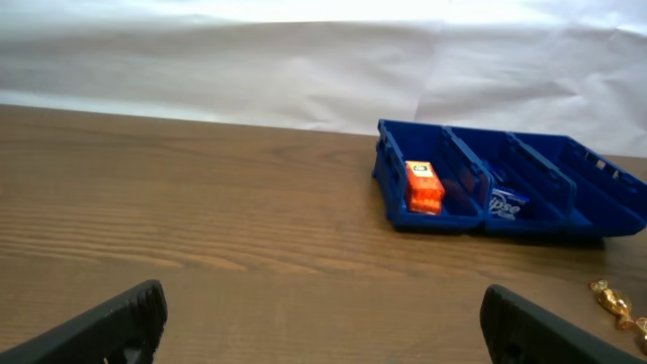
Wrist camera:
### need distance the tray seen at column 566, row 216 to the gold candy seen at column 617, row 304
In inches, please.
Looks like 3.9 inches.

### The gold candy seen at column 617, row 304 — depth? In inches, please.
Around 12.5 inches.

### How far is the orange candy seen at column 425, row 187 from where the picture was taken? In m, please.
Somewhere near 0.404 meters.

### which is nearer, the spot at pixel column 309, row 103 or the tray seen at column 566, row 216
The tray seen at column 566, row 216 is closest.

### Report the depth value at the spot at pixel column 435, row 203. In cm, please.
About 40.4 centimeters.

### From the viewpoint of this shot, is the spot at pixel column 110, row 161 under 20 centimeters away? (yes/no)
no

